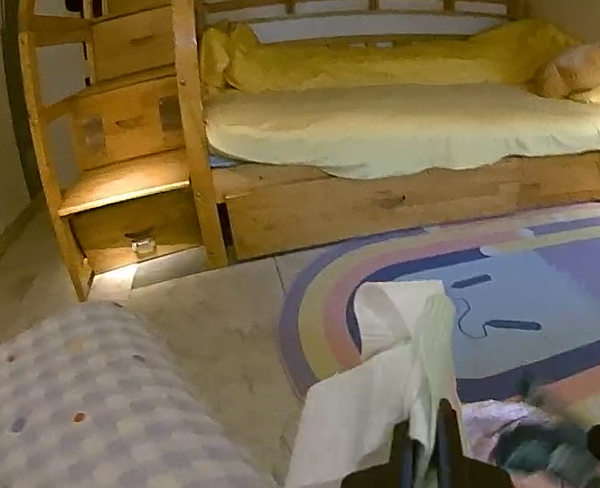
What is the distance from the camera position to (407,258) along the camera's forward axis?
1.28 metres

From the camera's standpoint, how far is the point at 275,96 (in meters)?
1.72

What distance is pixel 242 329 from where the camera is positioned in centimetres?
108.9

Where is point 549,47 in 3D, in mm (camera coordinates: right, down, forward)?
(1249, -1121, 2138)

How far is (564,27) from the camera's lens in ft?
7.06

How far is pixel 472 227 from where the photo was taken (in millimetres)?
1396

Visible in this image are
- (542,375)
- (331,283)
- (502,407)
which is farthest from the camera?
(331,283)

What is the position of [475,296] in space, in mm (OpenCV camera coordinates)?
(420, 123, 1069)

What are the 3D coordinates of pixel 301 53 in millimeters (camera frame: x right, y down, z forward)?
(-38, -951, 2234)

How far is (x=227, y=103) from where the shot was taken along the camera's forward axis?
150.3cm

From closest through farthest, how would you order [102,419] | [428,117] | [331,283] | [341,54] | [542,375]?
[102,419]
[542,375]
[331,283]
[428,117]
[341,54]

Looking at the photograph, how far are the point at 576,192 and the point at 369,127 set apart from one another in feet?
2.68

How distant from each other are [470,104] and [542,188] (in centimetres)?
39.8

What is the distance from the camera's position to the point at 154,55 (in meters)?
1.75

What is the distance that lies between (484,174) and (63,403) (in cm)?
135.5

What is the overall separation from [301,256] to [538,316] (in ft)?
2.21

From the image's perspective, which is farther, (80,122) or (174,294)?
(80,122)

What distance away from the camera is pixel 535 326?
0.94 metres

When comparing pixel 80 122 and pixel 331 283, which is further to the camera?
pixel 80 122

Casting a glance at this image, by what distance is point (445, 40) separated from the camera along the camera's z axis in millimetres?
2536

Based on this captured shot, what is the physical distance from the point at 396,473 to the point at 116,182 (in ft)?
4.68

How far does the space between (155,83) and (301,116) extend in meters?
0.54

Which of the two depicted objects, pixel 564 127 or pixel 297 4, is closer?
pixel 564 127
